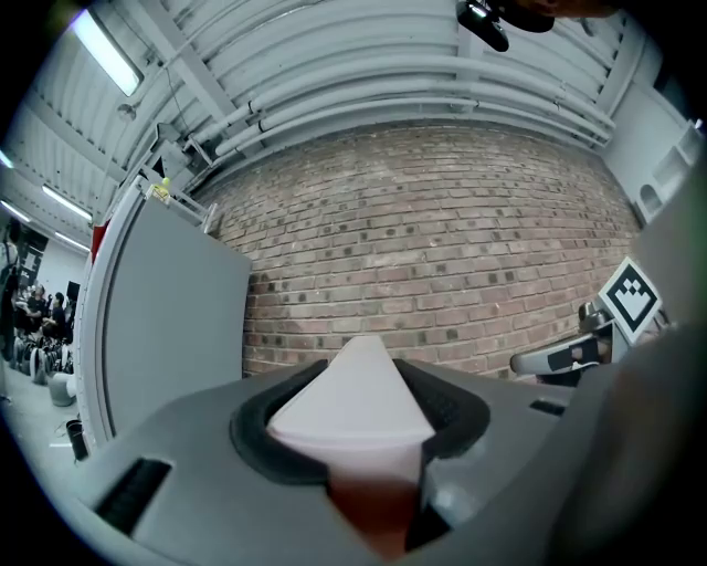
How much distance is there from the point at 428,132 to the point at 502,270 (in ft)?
3.17

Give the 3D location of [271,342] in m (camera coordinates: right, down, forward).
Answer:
(-0.353, 0.258, 0.629)

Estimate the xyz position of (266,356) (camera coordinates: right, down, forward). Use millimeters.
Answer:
(-373, 319, 614)

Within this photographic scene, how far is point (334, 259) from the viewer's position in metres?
0.68

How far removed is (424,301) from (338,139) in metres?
1.16

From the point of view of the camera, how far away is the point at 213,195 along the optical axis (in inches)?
44.37

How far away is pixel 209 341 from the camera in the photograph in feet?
1.42

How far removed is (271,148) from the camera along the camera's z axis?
112.5 cm

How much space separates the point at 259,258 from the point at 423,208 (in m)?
0.81

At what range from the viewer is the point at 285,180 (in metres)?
0.91

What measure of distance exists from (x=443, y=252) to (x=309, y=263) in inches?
21.28

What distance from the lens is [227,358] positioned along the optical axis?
0.49 m

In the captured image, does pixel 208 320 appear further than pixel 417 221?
No

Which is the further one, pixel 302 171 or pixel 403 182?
pixel 302 171

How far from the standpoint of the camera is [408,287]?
581 millimetres

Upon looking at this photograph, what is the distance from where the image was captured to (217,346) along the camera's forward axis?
0.46 metres
